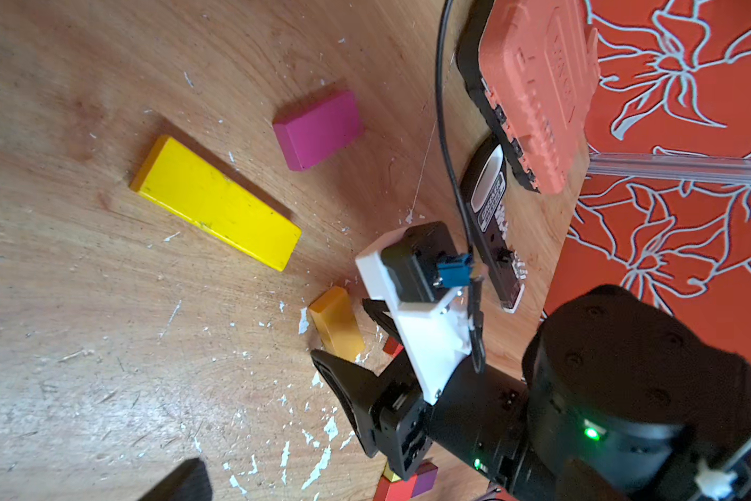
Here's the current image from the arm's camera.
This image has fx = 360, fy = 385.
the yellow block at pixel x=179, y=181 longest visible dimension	9.0 cm
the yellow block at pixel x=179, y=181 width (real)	2.9 cm
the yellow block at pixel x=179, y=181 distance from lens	17.6 cm
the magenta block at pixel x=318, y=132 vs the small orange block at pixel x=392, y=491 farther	The small orange block
